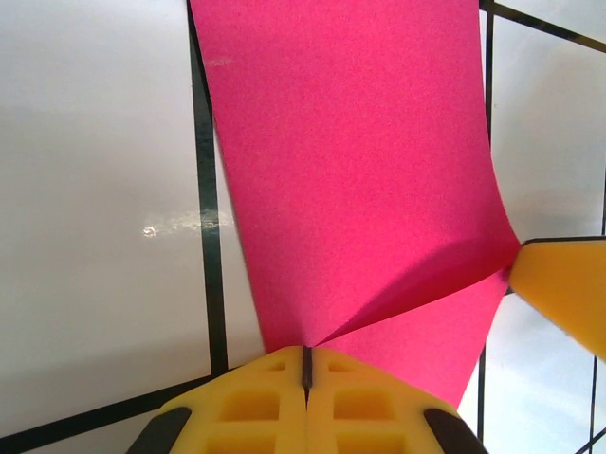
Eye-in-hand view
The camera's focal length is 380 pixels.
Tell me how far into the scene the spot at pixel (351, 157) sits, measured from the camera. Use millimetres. Roughly 99 mm from the viewpoint.
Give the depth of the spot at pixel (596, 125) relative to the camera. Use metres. Estimated at 0.173 m.
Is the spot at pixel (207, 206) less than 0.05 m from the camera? no
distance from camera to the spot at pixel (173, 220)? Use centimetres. It's about 7.7 cm away.
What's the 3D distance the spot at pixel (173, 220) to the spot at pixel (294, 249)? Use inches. Around 1.2 in, point to point.
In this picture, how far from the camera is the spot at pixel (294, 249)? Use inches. About 3.6 in.
